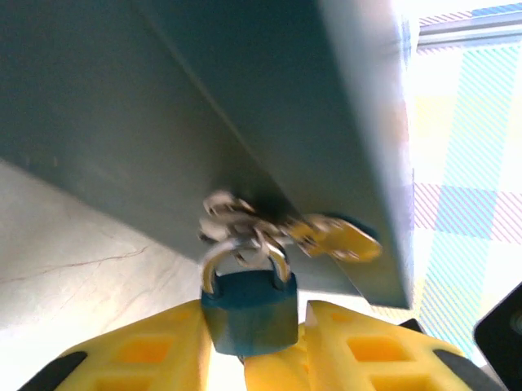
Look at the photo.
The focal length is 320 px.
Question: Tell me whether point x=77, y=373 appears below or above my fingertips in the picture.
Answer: Point x=77, y=373 appears below the fingertips in the picture.

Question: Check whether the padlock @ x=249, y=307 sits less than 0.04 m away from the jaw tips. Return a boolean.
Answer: True

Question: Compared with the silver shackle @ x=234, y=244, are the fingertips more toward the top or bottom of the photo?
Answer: The fingertips are closer to the bottom edge than the silver shackle @ x=234, y=244.

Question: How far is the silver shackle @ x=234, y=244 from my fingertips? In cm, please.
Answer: The silver shackle @ x=234, y=244 is 3.1 cm away.

